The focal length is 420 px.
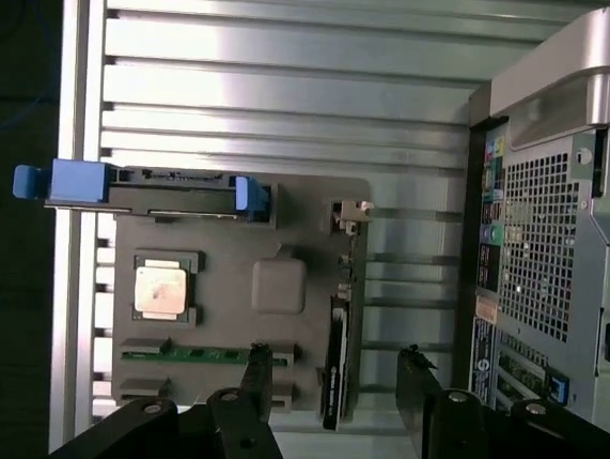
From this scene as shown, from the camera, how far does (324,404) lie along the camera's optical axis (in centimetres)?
30.3

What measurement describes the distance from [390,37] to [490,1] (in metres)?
0.096

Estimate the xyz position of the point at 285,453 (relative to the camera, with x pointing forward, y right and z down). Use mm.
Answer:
(383, -17, 205)

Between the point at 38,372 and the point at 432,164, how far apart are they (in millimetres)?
1297

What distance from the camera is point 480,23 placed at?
36.8cm

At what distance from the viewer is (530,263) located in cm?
27.9

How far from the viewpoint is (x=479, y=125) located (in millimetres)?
344

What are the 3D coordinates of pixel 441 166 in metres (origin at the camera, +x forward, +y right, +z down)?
(0.374, 0.123, -0.056)

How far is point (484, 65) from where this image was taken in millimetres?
370

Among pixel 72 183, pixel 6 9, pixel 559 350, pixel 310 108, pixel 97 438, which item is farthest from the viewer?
pixel 6 9

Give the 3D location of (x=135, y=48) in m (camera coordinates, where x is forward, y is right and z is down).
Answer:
(0.369, -0.148, -0.157)

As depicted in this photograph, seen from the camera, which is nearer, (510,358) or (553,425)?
(553,425)

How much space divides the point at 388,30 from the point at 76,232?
328mm

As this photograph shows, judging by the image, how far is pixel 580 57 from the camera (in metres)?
0.212

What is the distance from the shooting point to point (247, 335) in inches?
14.63

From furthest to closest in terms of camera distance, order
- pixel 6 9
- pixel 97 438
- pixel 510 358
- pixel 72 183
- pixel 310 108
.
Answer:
pixel 6 9 → pixel 310 108 → pixel 510 358 → pixel 72 183 → pixel 97 438

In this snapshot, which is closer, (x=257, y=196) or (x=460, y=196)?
(x=257, y=196)

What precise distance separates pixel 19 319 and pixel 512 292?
4.389 ft

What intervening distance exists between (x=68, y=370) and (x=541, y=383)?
1.247 feet

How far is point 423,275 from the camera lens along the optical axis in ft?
1.237

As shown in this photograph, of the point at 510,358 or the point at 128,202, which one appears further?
the point at 510,358

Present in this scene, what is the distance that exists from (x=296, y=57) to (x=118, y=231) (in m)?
0.217

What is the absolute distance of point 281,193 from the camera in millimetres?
367
